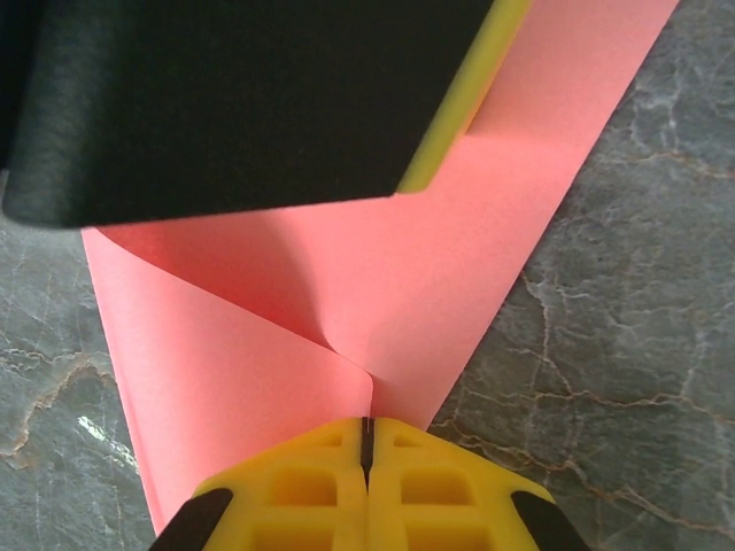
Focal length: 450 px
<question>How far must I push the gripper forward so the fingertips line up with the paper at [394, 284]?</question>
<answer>1.2 cm</answer>
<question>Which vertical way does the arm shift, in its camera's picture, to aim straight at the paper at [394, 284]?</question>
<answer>up</answer>
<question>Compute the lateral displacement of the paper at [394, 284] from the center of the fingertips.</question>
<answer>right by 0.4 cm</answer>
